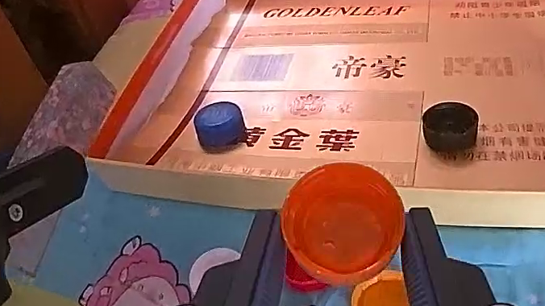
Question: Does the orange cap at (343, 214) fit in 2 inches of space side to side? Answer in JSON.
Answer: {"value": true}

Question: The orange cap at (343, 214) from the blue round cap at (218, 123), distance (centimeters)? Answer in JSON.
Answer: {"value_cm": 17.8}

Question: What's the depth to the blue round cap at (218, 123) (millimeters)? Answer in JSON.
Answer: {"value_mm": 281}

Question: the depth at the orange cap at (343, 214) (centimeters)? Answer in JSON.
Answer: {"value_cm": 12.0}

